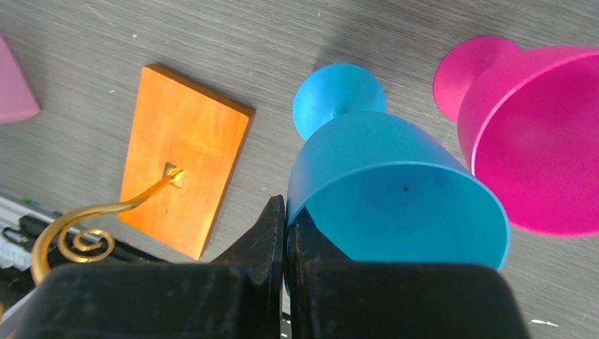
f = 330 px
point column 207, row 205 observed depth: 0.38 m.
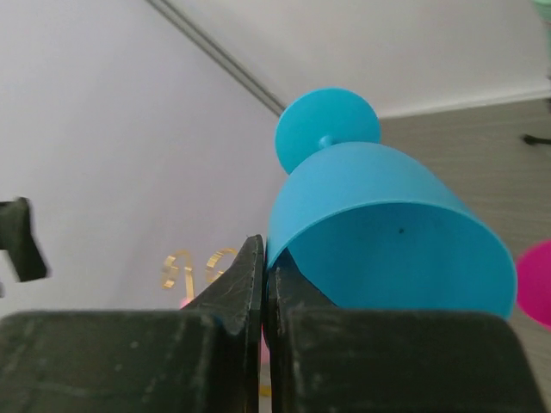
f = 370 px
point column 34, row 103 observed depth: 0.66 m.
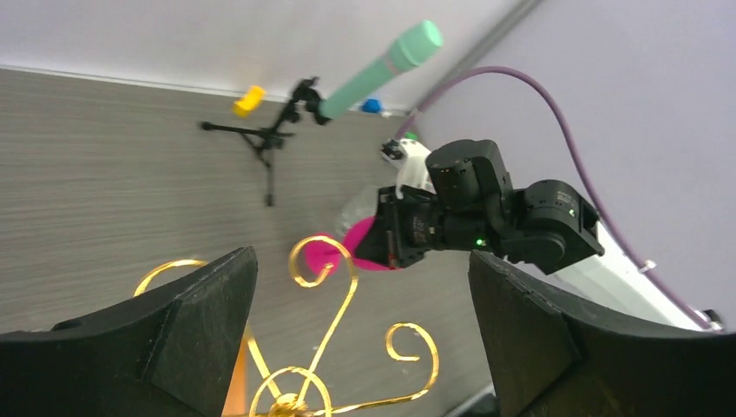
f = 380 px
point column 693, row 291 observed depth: 0.67 m.
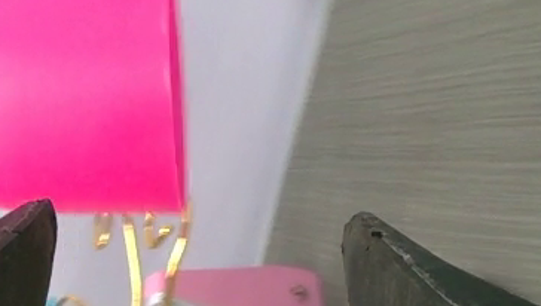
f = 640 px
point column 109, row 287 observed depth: 0.85 m.
